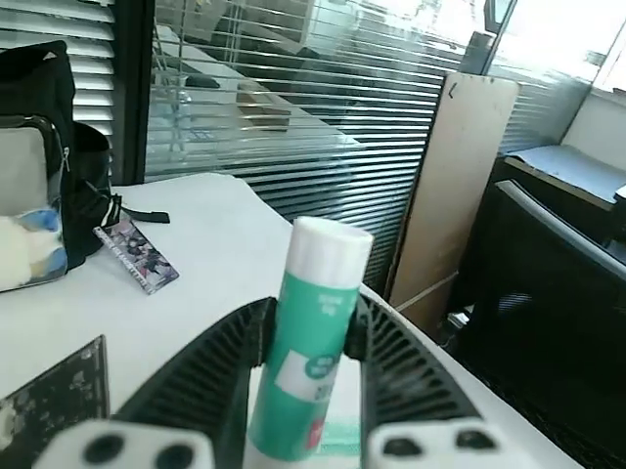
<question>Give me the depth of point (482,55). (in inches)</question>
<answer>Approx. 48.2 in.</answer>
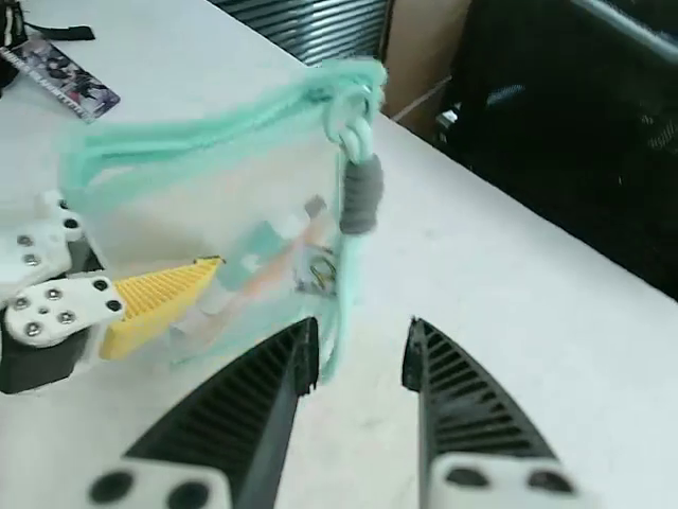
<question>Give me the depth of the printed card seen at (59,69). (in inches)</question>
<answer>Approx. 18.6 in.</answer>
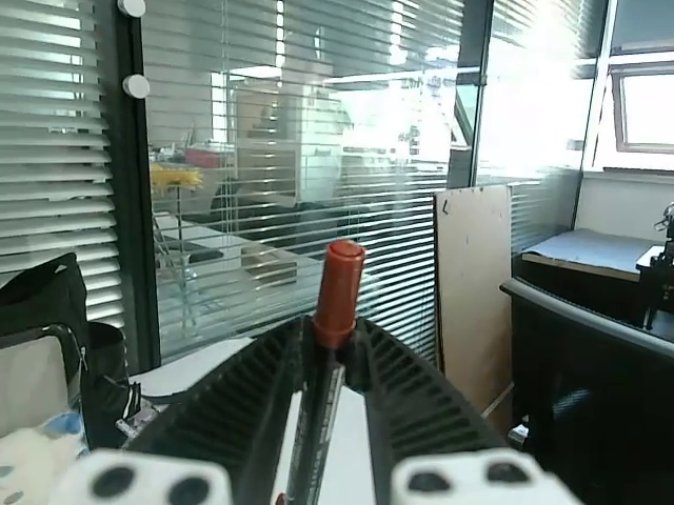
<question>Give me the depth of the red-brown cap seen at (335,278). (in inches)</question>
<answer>Approx. 5.0 in.</answer>
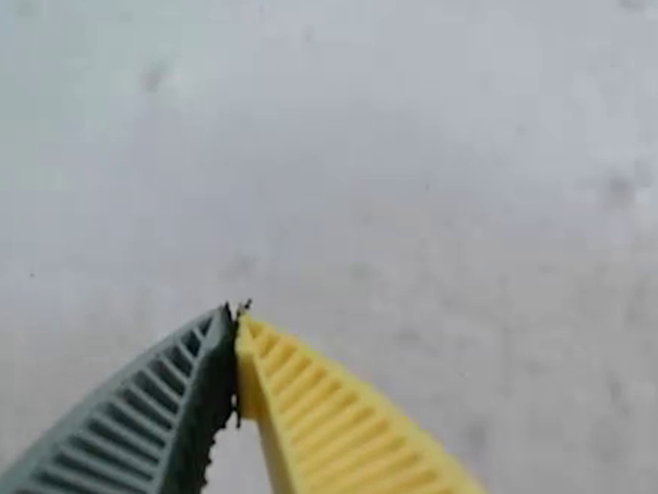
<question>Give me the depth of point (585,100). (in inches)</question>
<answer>Approx. 11.2 in.</answer>
